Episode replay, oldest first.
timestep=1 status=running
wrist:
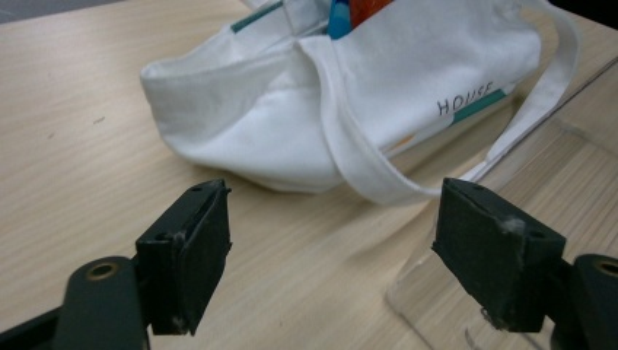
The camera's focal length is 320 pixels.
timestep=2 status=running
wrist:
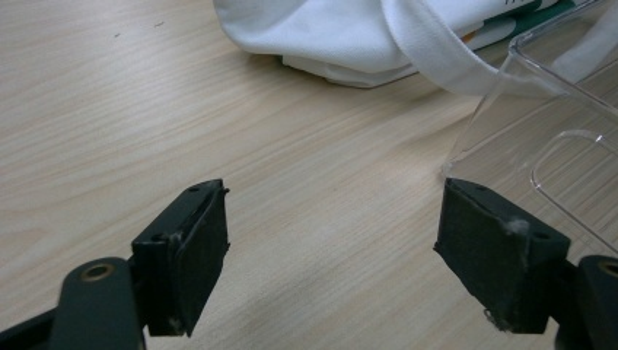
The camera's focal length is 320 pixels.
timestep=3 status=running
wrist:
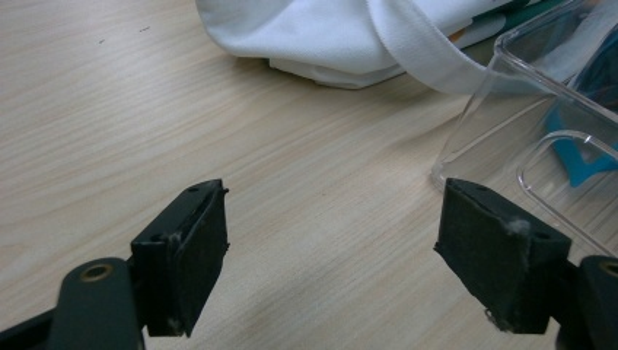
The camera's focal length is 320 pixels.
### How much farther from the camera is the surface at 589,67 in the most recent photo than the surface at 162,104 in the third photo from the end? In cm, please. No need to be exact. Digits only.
4

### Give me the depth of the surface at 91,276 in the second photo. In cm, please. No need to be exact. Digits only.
6

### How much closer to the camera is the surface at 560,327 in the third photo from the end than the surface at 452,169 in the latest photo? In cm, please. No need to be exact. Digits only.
10

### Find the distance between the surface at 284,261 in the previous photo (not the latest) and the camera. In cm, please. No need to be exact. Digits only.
15

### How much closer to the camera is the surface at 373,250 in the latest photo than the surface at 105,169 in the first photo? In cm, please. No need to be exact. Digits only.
7

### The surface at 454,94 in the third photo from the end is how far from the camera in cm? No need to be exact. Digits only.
20

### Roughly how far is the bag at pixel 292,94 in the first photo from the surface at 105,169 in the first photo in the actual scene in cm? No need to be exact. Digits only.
14

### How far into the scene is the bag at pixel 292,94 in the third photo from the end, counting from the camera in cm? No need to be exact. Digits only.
21

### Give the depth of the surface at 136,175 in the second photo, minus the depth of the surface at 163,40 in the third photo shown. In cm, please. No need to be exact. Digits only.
-8

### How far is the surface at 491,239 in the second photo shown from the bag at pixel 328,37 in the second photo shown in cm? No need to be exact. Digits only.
16

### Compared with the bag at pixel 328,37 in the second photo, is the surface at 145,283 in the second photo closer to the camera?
Yes.

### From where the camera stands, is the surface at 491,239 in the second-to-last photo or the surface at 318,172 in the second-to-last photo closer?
surface at 491,239 in the second-to-last photo

